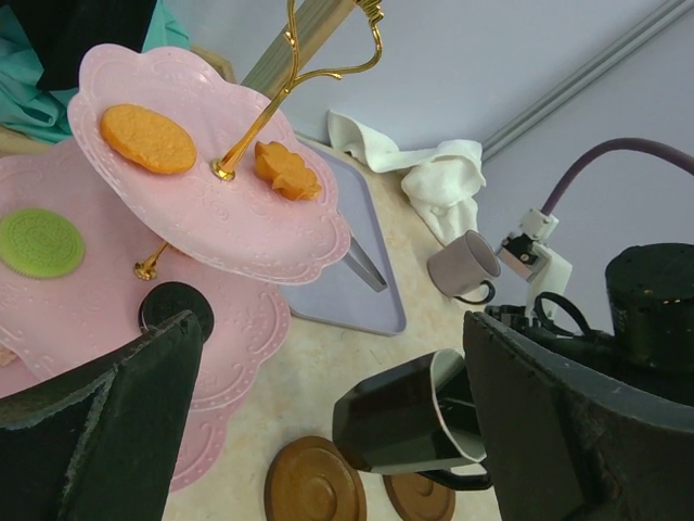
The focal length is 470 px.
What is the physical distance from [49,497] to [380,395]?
0.304 metres

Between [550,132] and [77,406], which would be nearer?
[77,406]

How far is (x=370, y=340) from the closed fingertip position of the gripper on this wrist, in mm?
454

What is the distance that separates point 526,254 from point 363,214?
1.341 ft

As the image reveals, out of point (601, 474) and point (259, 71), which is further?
point (259, 71)

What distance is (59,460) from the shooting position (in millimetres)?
70

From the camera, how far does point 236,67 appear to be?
0.631 metres

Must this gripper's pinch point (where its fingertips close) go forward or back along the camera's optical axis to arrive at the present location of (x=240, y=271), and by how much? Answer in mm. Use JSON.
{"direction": "forward", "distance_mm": 51}

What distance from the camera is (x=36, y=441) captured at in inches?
2.53

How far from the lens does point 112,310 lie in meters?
0.269

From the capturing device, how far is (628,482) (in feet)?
0.225

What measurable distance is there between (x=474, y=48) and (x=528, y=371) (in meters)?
0.746

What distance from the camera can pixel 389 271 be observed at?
2.283 ft

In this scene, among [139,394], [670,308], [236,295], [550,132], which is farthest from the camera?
[550,132]

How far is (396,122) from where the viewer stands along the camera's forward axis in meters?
0.834

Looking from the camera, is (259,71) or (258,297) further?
(259,71)

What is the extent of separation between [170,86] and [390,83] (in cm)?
55.9

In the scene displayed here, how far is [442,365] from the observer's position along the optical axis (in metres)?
0.367

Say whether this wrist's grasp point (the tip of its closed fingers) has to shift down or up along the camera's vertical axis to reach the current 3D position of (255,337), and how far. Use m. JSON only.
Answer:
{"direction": "down", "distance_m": 0.033}

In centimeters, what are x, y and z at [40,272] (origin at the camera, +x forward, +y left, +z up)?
(24.8, 16.7, -0.7)

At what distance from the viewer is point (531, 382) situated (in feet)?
0.328

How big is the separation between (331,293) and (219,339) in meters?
0.285

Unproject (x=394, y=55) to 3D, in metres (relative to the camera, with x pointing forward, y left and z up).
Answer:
(0.697, -0.069, 0.304)

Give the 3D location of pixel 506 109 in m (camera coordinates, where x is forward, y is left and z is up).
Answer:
(0.906, -0.305, 0.290)

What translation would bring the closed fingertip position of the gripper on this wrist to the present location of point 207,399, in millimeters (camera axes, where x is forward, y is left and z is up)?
(116, 75, -60)

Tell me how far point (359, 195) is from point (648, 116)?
0.512 meters

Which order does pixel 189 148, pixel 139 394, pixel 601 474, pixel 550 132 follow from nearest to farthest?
pixel 601 474 < pixel 139 394 < pixel 189 148 < pixel 550 132
